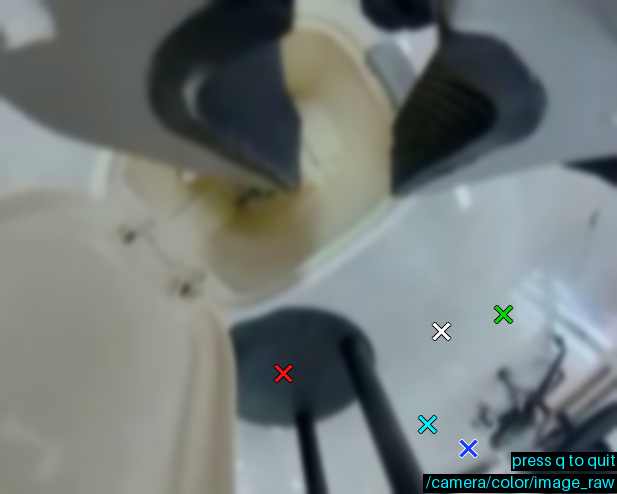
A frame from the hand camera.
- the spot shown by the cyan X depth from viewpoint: 100 centimetres
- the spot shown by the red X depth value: 68 centimetres
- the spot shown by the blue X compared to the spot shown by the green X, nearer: the spot shown by the green X
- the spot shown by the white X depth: 82 centimetres
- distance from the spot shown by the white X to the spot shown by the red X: 58 centimetres
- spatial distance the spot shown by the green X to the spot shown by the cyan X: 68 centimetres
